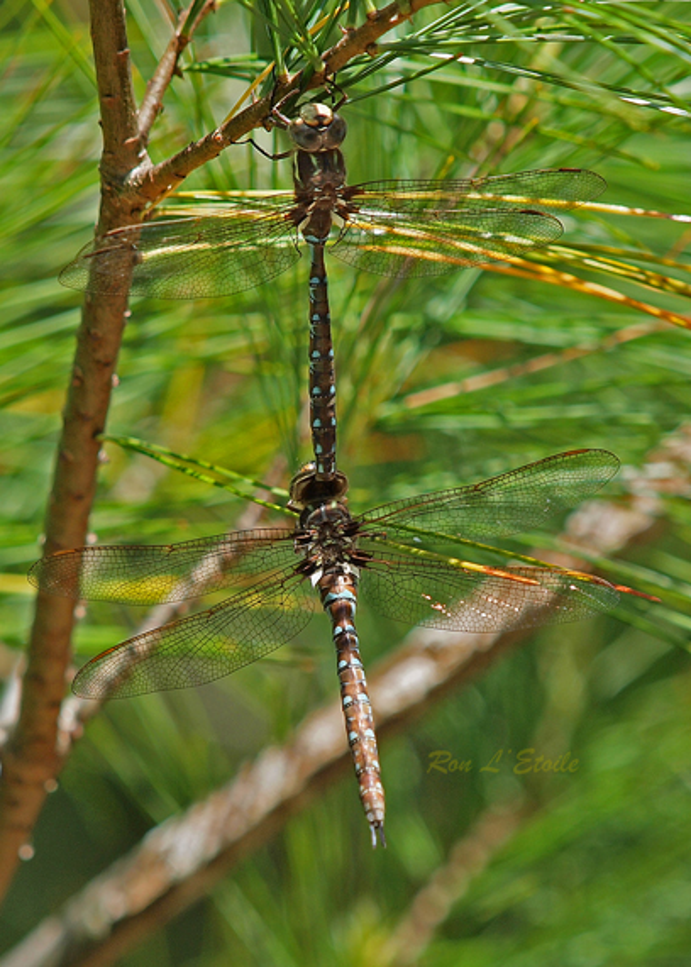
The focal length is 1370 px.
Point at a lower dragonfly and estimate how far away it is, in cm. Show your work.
Position in the image: (334, 581)
Edges: (39, 586), (613, 475)
Size in pixels = √((613 − 39)² + (586 − 475)²) = 585 px
Physical size ≈ 8.6 cm
Depth = focal length × physical size ÷ size in pixels = 1370 × 8.6 ÷ 585 = 20.1 cm
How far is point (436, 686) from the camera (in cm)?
23.4
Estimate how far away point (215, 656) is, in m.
0.202
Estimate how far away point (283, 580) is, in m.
0.208
